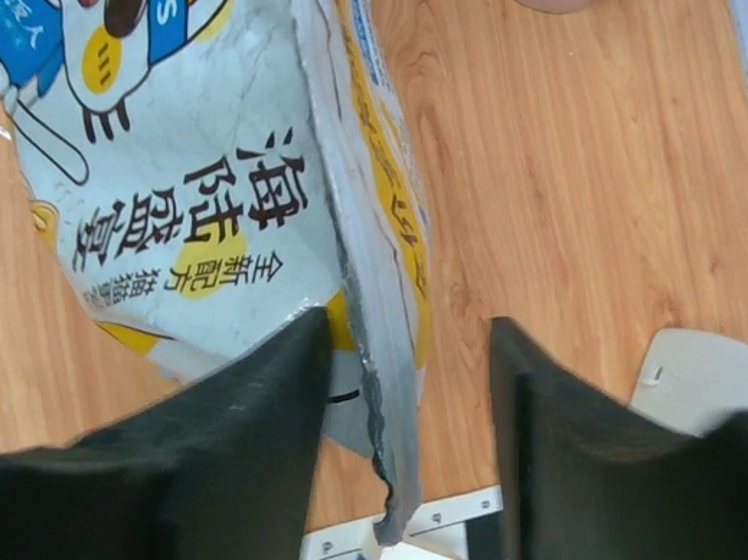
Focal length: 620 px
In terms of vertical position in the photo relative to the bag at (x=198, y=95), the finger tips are further down.
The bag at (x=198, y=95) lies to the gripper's left.
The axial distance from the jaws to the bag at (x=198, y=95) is 0.064 metres.
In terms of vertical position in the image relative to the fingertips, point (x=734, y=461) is further down.
